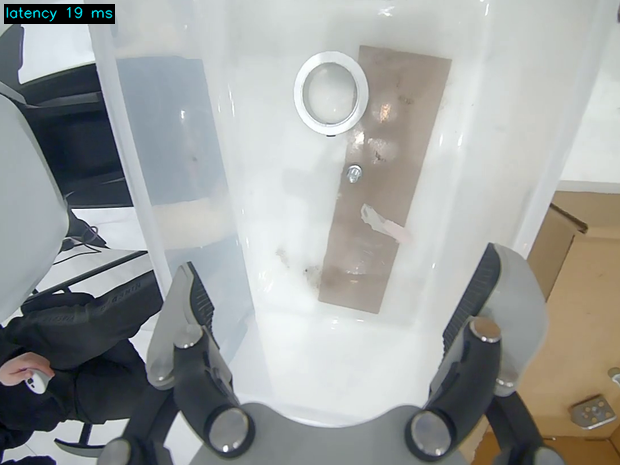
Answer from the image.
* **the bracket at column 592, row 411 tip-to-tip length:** 4.2 cm
